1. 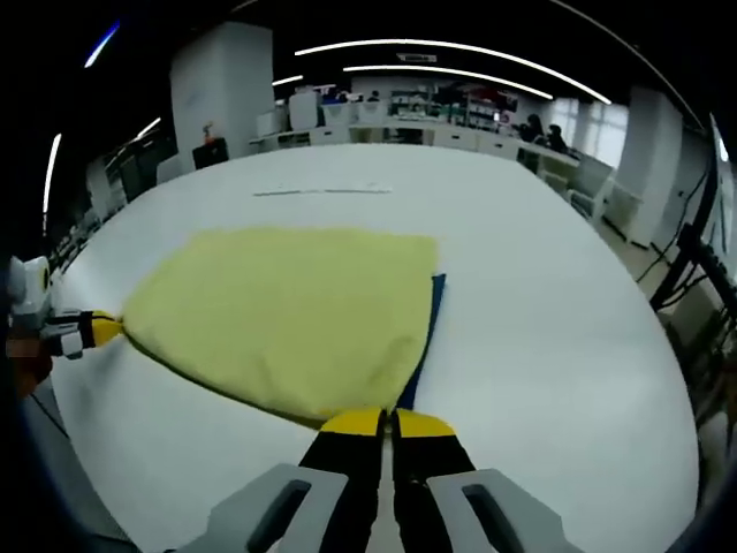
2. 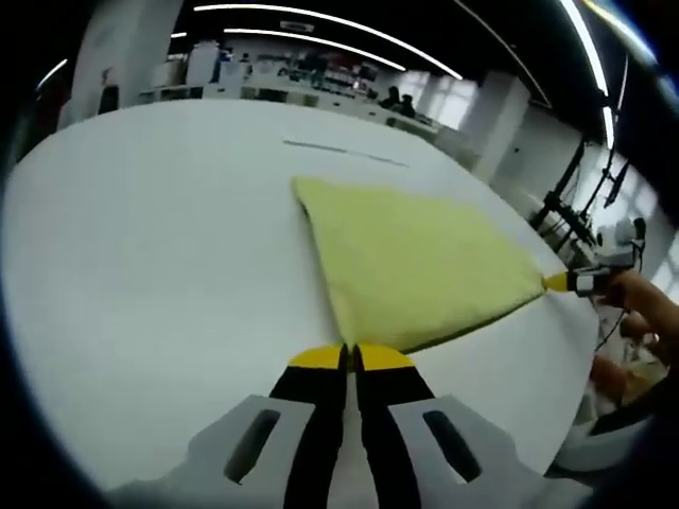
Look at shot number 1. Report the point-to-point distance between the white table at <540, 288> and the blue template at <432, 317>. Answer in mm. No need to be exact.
134 mm
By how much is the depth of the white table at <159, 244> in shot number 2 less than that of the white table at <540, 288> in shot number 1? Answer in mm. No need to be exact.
86 mm
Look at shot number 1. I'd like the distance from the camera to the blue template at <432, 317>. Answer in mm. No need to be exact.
186 mm
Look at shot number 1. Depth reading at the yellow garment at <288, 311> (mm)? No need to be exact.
196 mm
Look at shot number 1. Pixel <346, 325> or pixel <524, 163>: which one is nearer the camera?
Pixel <346, 325>
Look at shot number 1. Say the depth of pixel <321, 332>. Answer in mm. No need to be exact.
182 mm
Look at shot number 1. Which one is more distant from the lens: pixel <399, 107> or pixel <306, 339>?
Pixel <399, 107>
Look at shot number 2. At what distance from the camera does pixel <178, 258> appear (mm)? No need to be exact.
131 mm
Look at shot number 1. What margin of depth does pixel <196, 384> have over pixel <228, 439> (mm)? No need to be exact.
28 mm
